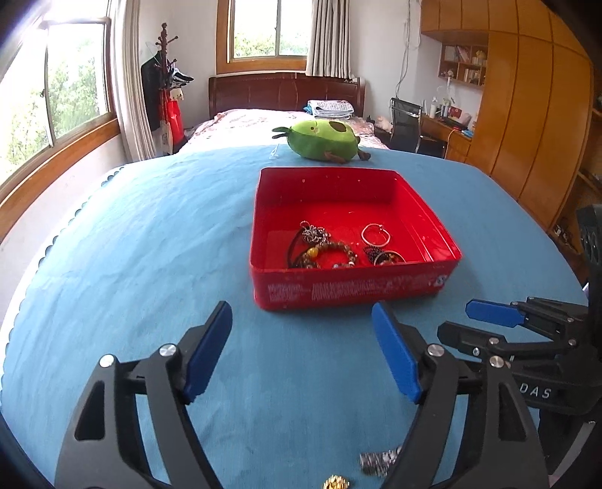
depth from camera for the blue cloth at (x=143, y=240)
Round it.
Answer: 32 centimetres
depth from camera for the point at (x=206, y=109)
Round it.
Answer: 220 centimetres
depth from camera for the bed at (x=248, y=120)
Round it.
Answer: 197 centimetres
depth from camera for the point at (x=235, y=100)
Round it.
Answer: 217 centimetres
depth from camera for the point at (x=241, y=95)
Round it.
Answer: 214 centimetres
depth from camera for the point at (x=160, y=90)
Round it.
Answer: 147 centimetres
